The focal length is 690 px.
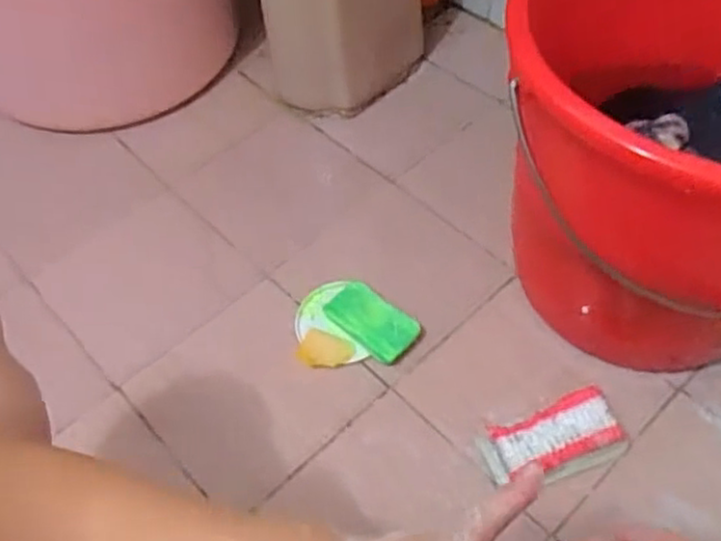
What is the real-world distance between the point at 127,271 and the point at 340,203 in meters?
0.263

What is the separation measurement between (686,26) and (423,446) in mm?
467

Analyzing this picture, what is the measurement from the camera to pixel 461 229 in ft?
2.688

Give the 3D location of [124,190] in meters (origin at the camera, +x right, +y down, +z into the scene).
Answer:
(-0.303, -0.103, 0.892)

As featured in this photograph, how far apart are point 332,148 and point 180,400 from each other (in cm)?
37.7

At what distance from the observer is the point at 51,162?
3.058 feet

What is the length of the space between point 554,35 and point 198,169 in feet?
1.538

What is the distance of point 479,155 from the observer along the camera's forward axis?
0.883 metres

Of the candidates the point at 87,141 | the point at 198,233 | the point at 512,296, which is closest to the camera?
the point at 512,296

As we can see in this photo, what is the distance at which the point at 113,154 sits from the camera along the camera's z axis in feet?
3.035

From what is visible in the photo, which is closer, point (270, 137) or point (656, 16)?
point (656, 16)

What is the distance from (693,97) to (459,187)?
10.79 inches

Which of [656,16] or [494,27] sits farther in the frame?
[494,27]

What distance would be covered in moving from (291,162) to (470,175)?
0.228m

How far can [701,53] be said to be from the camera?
66.3cm

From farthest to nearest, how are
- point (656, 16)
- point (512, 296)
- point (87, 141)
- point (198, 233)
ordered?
1. point (87, 141)
2. point (198, 233)
3. point (512, 296)
4. point (656, 16)

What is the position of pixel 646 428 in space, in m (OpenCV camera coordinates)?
(0.275, 0.152, 0.668)

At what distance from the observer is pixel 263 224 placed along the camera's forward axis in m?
0.836

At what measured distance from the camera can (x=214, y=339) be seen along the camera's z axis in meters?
0.744

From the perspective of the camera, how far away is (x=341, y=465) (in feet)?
2.182

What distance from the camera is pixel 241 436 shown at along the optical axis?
0.680m

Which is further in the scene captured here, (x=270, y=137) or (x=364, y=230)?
(x=270, y=137)

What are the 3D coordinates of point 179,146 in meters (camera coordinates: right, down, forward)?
(-0.241, -0.166, 0.928)
